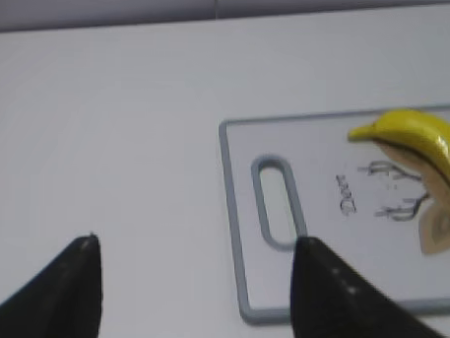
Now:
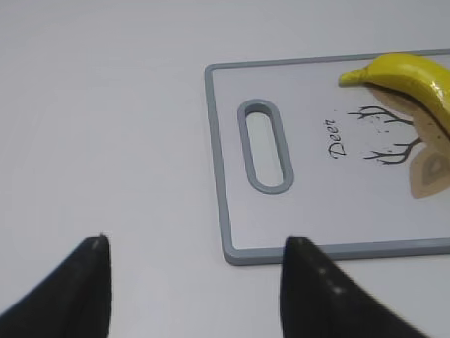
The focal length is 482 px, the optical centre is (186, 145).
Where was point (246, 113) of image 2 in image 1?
[260, 169]
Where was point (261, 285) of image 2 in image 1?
out of view
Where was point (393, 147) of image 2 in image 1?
[402, 203]
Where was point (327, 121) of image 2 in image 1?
[338, 177]
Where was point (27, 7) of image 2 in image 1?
[51, 65]
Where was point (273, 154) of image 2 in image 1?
[286, 209]
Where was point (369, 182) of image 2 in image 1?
[380, 238]
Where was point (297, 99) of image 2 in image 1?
[308, 154]
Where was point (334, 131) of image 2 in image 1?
[344, 187]
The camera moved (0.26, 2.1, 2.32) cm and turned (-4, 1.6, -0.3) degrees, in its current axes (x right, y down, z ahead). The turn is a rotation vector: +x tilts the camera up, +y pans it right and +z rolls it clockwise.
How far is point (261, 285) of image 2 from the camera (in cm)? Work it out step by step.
In image 1: out of view, so can't triangulate
Depth: about 36.4 cm
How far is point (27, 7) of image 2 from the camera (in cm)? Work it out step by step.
In image 1: (51, 65)
Lens distortion: small
Without the rotation = (51, 65) rotated by (4, -1.6, 0.3) degrees = (35, 28)
Disparity in y = 28 - 7 = 21 px
Pixels from centre = 28 - 145 = -117 px
Depth = (focal length * move down - pixels from centre * move ahead) / disparity = (482 * 2.1 - (-117) * 2.32) / 21 = (1012.2 - (-271.44)) / 21 = 1283.64 / 21 = 61.1 cm
